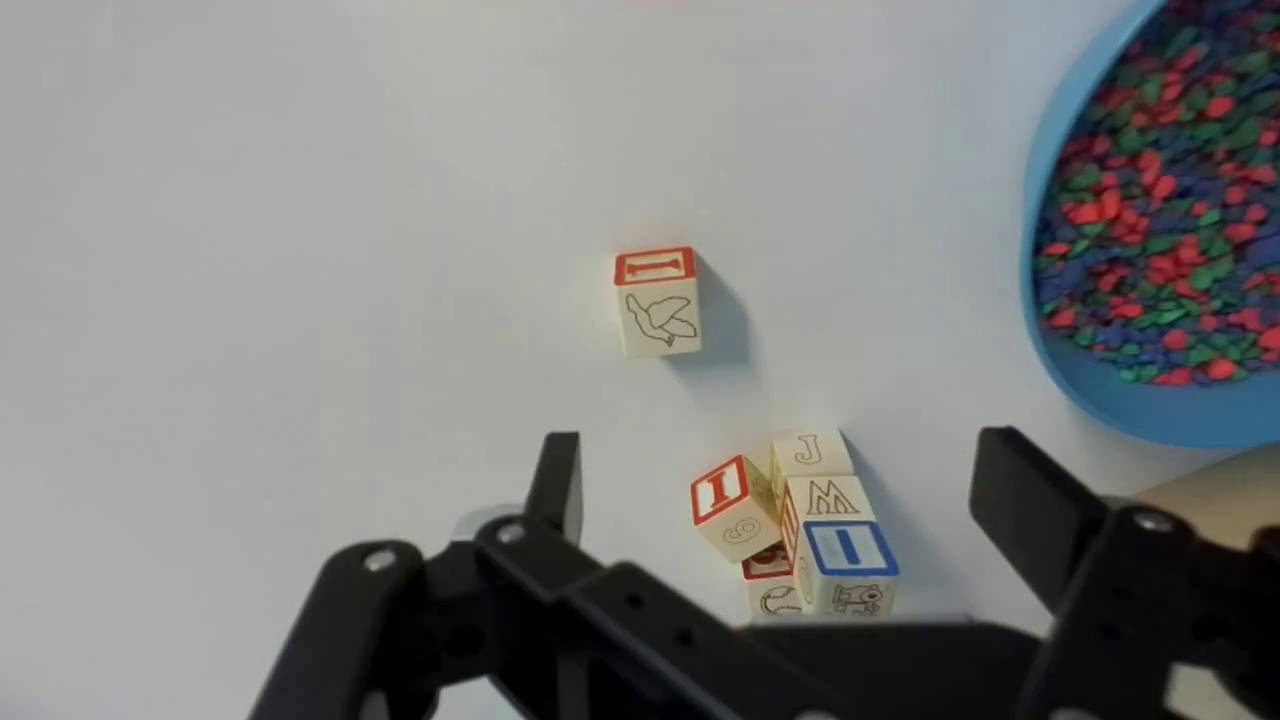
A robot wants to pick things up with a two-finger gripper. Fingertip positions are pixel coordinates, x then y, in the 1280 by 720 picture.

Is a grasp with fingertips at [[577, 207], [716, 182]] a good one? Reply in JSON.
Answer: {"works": false, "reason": "misses"}

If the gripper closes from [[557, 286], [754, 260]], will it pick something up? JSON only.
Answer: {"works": true}

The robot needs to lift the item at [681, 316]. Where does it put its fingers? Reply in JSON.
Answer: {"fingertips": [[592, 299], [722, 285]]}

